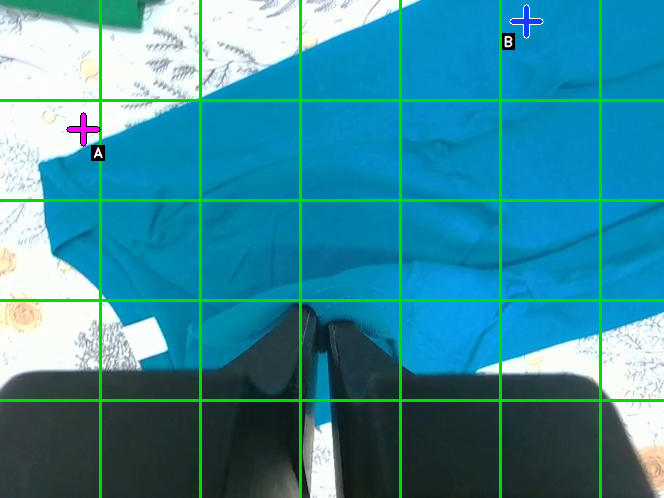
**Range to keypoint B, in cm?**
23.1 cm.

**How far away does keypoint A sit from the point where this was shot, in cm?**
26.1 cm.

